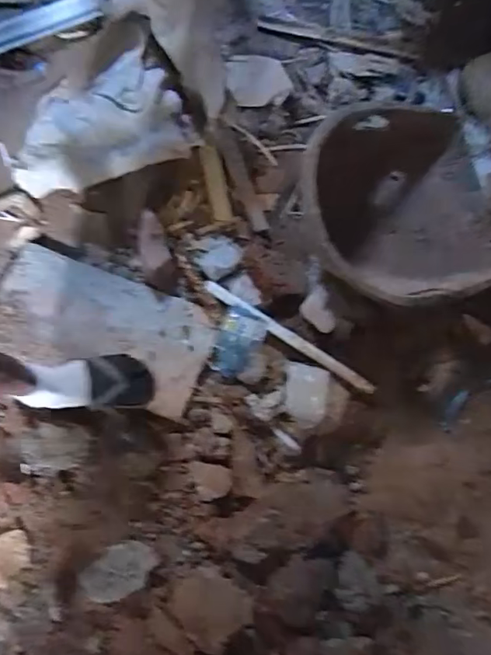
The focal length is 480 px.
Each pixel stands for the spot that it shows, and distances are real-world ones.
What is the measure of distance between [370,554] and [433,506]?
14.8 cm

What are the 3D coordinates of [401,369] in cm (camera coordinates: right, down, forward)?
(30.8, 8.4, 104.0)

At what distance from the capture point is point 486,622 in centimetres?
97.0

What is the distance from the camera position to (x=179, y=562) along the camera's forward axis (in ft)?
2.994

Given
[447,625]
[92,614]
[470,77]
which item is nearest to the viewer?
[92,614]

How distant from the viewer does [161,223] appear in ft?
3.433

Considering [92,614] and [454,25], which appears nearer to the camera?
[92,614]

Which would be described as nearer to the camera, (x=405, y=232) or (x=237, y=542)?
(x=237, y=542)

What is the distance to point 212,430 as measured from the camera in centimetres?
98.4

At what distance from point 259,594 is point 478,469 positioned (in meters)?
0.476

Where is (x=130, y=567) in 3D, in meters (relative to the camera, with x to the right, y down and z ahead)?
(-0.218, 0.440, 0.870)

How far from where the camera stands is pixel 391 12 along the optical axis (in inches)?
44.62

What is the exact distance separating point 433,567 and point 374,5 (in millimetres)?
1207

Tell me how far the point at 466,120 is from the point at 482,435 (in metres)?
0.654

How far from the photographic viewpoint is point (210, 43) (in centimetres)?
89.9

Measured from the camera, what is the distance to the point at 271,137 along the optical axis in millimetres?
1072

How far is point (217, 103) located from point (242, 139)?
0.404ft

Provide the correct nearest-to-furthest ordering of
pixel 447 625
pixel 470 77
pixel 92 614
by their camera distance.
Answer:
pixel 92 614, pixel 447 625, pixel 470 77

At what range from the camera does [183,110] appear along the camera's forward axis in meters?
1.044

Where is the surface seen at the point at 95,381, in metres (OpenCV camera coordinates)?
(-0.282, 0.099, 0.855)

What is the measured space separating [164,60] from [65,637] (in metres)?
1.180

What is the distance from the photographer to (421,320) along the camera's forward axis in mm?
1065

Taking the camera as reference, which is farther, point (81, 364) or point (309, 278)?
point (309, 278)
